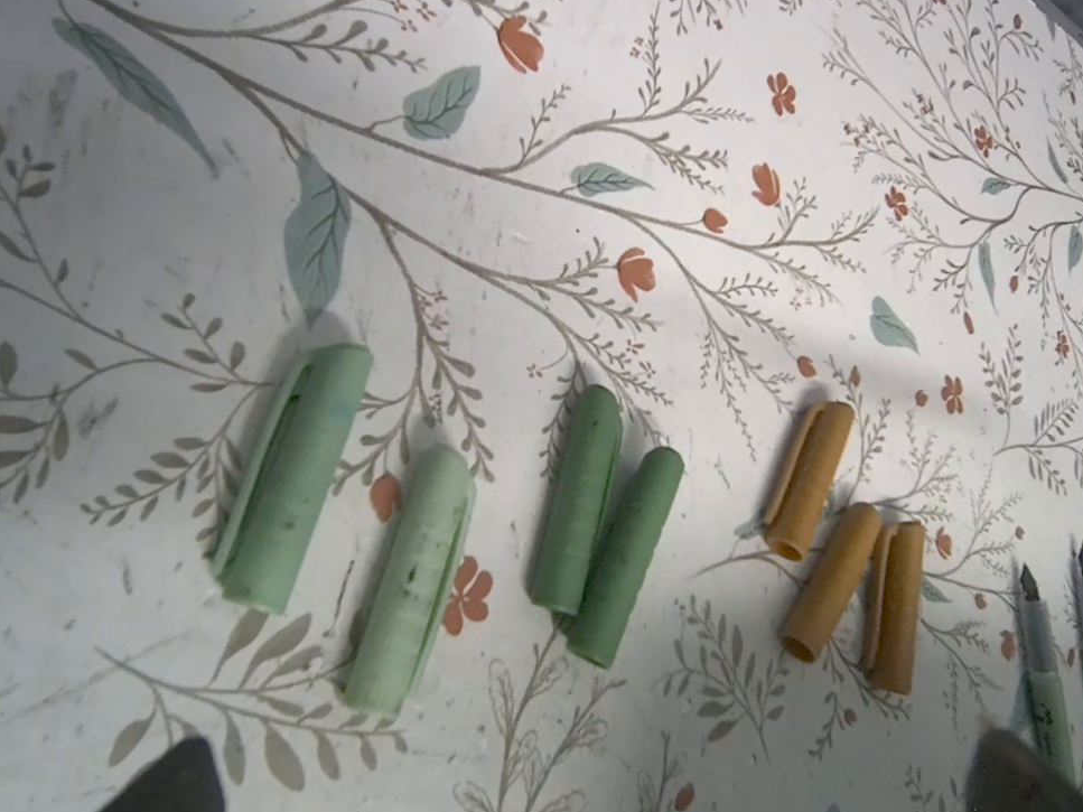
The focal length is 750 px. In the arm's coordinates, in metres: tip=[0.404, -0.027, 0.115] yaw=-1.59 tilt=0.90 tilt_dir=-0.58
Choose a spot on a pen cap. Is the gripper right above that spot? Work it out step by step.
Pen cap: at (279, 501)
Going straight down, the gripper lands at: (371, 682)
Gap right in the image ≈ -0.023 m
Gap up in the image ≈ 0.036 m
Image right, in the arm's axes = (cos(yaw), sin(yaw)) = (cos(-1.59), sin(-1.59)) = (-0.019, -1.000)
Image up, in the arm's axes = (-sin(yaw), cos(yaw)) = (1.000, -0.019)
Move = gap right × image right + gap up × image up = -0.023 × (-0.019, -1.000) + 0.036 × (1.000, -0.019) = (0.036, 0.022) m
New position = tip + move = (0.404, -0.027) + (0.036, 0.022) = (0.440, -0.005) m
Length of the move = √(0.036² + 0.022²) = 0.042 m
Lined up (within 0.02 m)? 0.042 ≥ 0.02, so no
